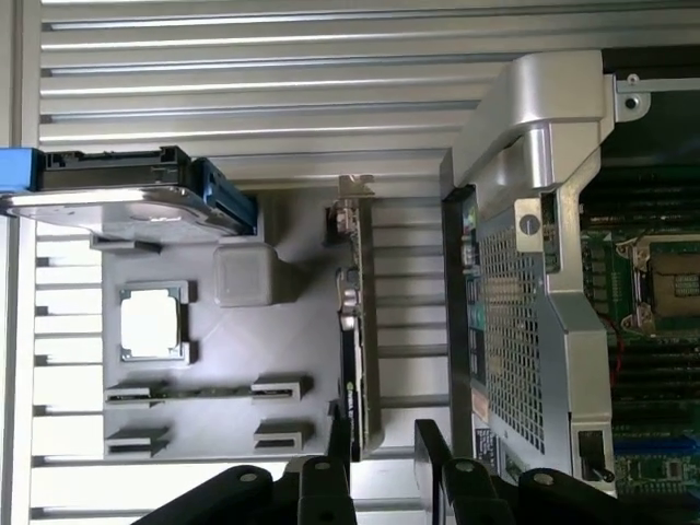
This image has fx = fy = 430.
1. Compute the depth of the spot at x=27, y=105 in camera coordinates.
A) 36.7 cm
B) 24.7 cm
A)
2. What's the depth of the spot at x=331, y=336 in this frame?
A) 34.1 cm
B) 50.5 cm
A)
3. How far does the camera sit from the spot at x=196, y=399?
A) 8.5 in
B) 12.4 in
B)
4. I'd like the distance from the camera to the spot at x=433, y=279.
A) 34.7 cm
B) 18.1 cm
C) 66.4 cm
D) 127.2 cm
A)
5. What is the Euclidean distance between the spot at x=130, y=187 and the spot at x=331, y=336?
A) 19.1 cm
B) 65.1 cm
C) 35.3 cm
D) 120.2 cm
A)
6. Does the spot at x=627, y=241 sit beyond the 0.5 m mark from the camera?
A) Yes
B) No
B)
